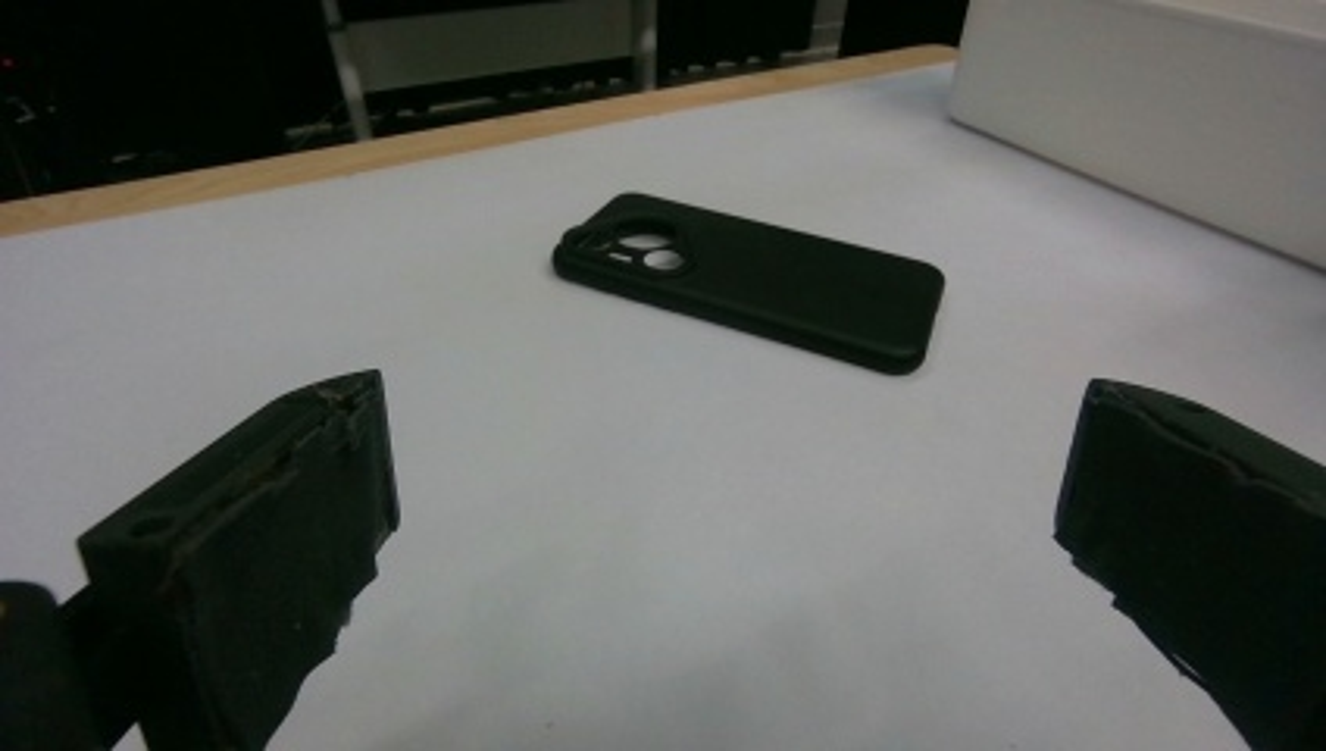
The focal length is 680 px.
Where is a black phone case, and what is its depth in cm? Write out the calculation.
Position in the image: (839, 298)
Edge pixels: (566, 232), (933, 324)
Apparent span = √((933 − 566)² + (324 − 232)²) = 378 px
Physical span ≈ 16.3 cm
Distance = focal length × physical span / apparent span = 680 × 16.3 / 378 = 29.3 cm
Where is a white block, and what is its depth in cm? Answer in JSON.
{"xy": [1161, 92], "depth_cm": 35.0}
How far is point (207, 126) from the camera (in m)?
1.526
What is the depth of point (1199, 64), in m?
0.333
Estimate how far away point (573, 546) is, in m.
0.198
